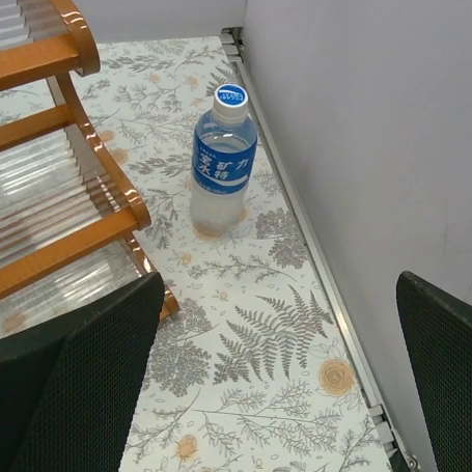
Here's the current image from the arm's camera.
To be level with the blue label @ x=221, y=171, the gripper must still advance 21.7 centimetres.
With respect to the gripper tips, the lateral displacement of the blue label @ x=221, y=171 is 5.9 centimetres left.
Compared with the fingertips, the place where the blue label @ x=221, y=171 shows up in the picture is higher.
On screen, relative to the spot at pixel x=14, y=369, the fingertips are higher.
